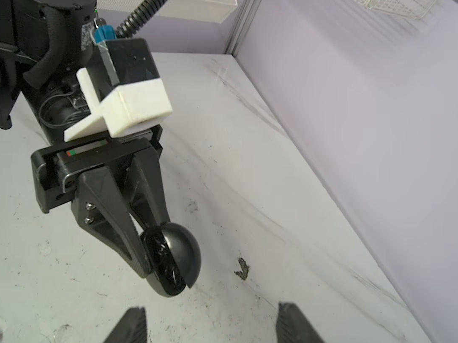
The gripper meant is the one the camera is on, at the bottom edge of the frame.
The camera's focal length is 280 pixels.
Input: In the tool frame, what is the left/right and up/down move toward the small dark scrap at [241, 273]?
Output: right by 0.046 m, down by 0.255 m
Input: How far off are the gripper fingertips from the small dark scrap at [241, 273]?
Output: 0.365 m
